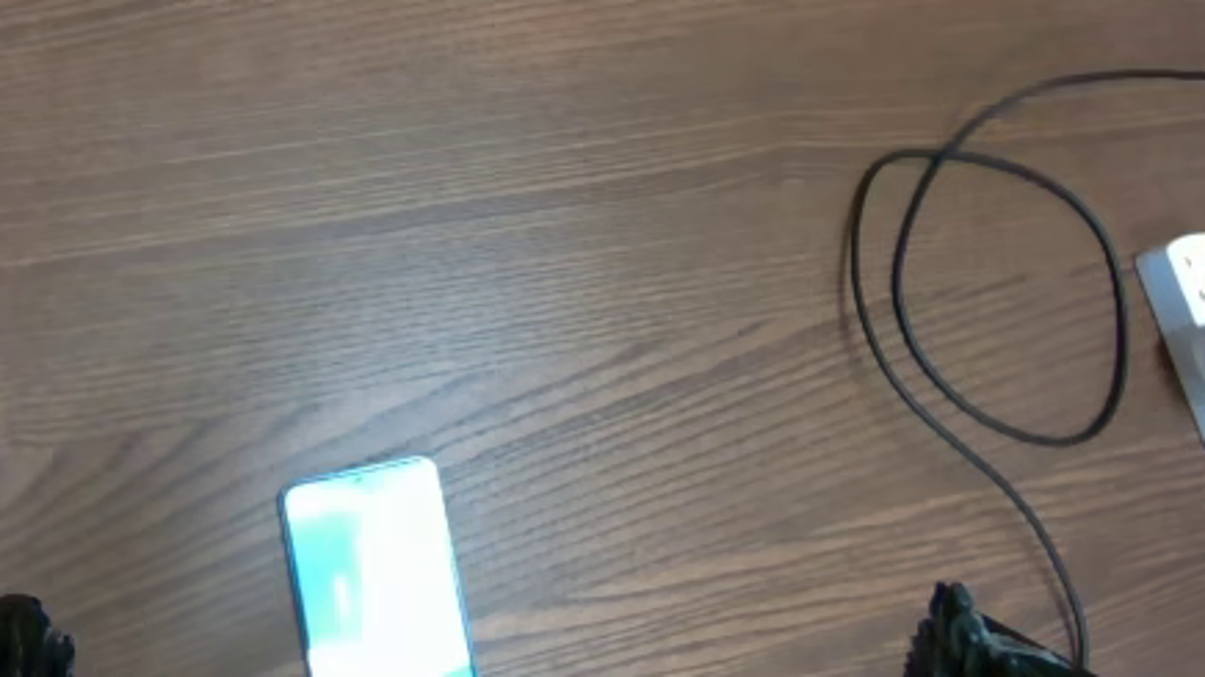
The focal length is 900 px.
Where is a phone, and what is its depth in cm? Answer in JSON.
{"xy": [368, 537], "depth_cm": 43.0}
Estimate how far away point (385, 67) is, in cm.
49.9
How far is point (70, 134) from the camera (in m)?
0.45
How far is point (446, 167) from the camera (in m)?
0.49
